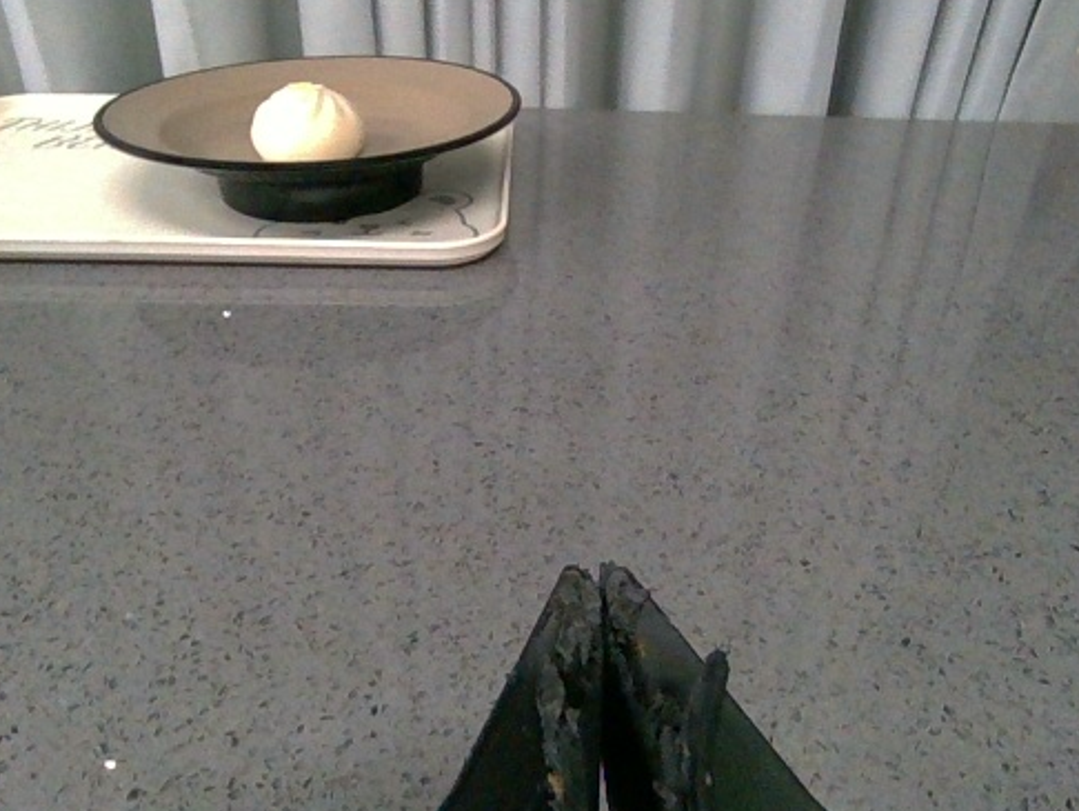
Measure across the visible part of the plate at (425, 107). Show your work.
Physical size ≈ 18.3 cm
Opposite edges: (117, 148), (498, 130)
Apparent size = √((498 - 117)² + (148 - 130)²) = 381 px
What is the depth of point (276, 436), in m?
0.302
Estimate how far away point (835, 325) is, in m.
0.374
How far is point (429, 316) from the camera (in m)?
0.378
